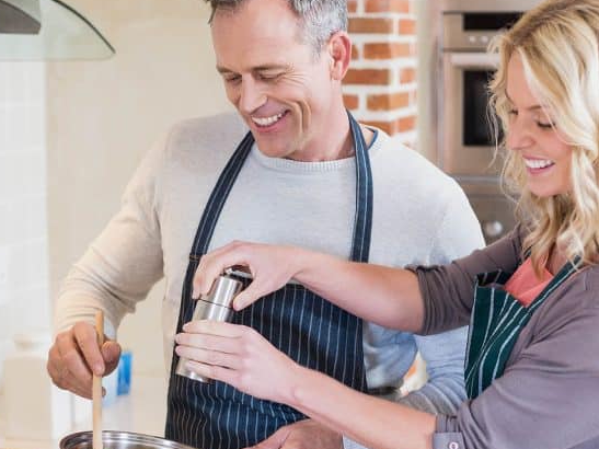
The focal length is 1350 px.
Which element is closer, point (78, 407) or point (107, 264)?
point (107, 264)

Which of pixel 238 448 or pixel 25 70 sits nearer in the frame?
pixel 238 448

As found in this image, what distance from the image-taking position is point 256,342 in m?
1.69

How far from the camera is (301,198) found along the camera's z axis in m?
2.07

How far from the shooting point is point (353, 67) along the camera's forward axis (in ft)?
10.4

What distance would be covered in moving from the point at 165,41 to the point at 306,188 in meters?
1.33

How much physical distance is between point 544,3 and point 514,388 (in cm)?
49

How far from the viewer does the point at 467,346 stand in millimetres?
2022

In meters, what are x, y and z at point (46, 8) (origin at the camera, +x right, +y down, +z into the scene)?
(-0.45, -0.39, 2.42)

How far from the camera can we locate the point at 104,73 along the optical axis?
10.9ft

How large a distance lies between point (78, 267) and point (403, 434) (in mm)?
751

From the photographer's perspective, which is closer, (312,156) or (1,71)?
(312,156)

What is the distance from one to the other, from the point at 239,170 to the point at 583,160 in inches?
24.6

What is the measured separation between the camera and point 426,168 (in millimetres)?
2122

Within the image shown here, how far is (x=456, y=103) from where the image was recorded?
3625mm

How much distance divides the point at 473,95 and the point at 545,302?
193 cm

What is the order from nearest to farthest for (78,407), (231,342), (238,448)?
(231,342) < (238,448) < (78,407)

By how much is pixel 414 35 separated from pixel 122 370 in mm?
1146

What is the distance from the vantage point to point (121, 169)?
335cm

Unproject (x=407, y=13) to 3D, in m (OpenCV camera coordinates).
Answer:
(0.27, -0.53, 3.40)

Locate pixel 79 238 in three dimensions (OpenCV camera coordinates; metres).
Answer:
(-0.55, 0.03, 3.37)

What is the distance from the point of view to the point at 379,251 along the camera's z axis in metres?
2.06

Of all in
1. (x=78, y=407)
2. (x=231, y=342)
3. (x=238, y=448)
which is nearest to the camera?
(x=231, y=342)
